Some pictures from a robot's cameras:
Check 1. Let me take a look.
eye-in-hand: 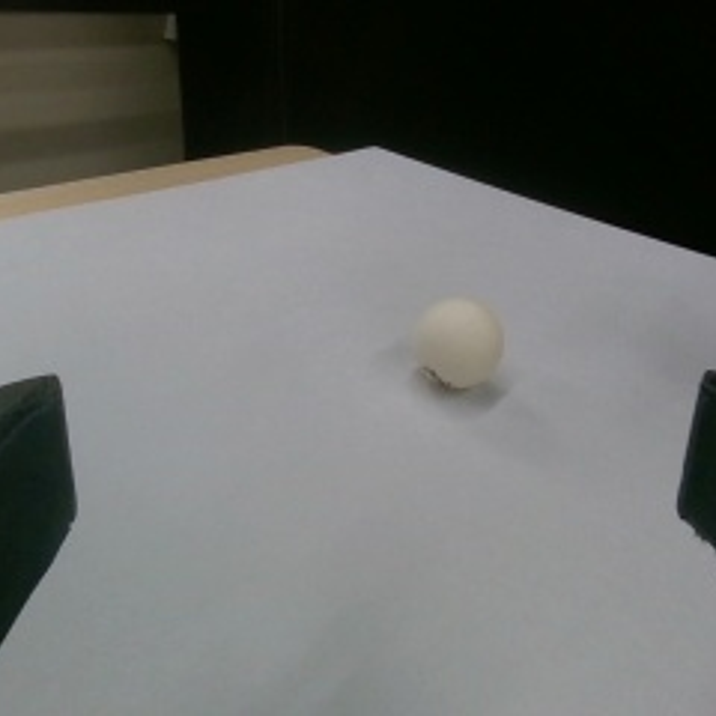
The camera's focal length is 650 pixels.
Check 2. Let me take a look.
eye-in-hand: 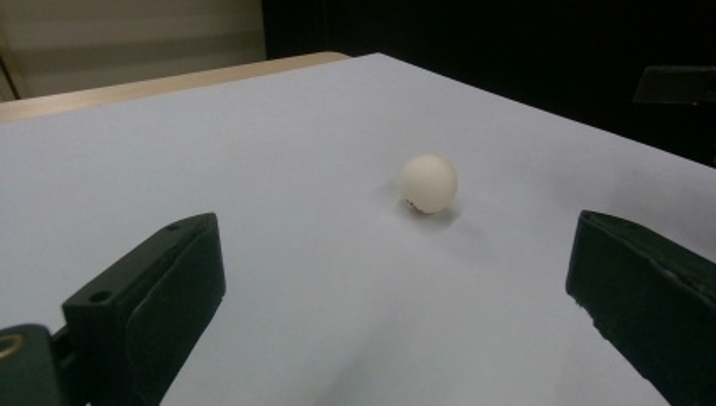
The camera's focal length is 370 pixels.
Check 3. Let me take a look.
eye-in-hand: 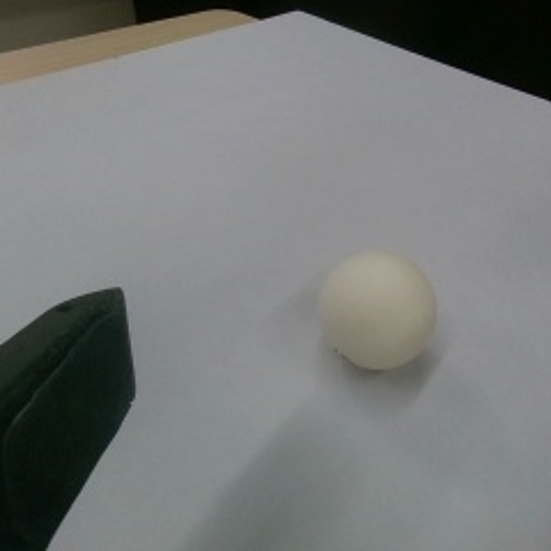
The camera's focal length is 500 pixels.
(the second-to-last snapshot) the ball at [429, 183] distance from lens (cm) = 24
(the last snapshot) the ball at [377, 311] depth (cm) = 15
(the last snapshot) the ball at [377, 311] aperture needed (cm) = 4
